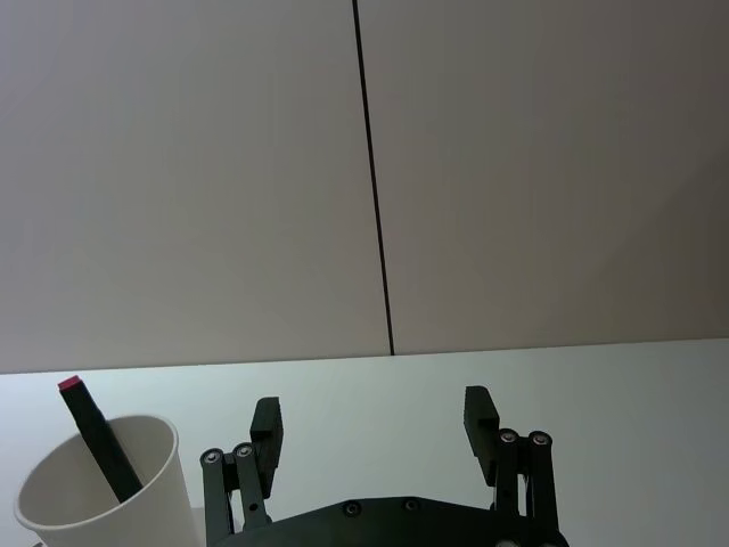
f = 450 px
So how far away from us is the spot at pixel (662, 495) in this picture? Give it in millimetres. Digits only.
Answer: 338
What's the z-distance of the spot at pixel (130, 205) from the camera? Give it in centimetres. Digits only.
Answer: 48.2
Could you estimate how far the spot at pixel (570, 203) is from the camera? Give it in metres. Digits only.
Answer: 0.439
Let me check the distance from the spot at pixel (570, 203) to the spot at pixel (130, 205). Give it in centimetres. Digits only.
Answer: 45.7
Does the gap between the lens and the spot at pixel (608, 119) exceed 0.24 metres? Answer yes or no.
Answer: Yes
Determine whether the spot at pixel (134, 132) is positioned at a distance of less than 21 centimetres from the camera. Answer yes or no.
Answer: No
